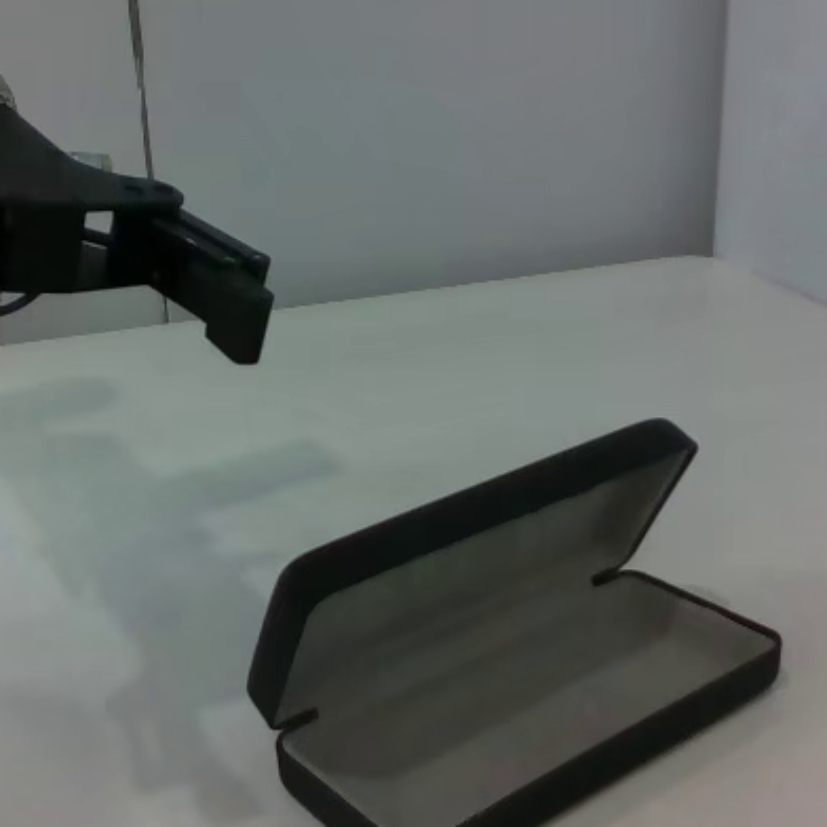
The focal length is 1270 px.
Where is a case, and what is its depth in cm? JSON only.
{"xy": [520, 690], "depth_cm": 43.3}
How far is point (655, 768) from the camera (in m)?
0.40
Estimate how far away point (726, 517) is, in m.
0.56
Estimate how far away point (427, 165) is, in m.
0.84
